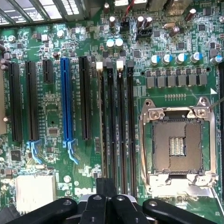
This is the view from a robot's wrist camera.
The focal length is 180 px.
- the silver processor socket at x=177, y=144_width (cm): 7.7
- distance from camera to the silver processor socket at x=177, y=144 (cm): 19.6
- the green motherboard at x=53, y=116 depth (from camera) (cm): 21.2
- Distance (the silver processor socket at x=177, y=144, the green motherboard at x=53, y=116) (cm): 14.0
